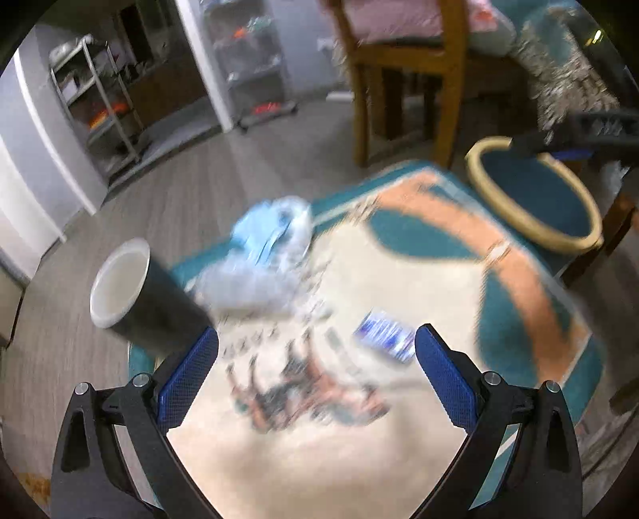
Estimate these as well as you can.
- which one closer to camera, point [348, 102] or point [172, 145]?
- Point [348, 102].
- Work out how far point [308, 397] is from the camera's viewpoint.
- 7.3 in.
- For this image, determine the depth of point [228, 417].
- It's roughly 7.1 in from the lens.
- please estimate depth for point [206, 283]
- I'd say 8.2 in.
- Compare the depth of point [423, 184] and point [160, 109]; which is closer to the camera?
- Point [423, 184] is nearer the lens.
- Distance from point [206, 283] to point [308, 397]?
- Just about 5.4 in.
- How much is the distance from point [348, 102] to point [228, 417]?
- Close to 60.7 in.
